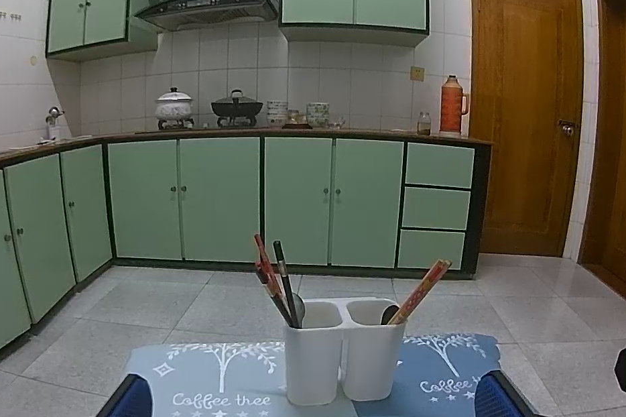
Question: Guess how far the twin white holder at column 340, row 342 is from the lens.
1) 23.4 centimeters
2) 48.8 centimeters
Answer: 2)

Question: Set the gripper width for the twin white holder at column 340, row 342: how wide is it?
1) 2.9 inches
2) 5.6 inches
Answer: 2)

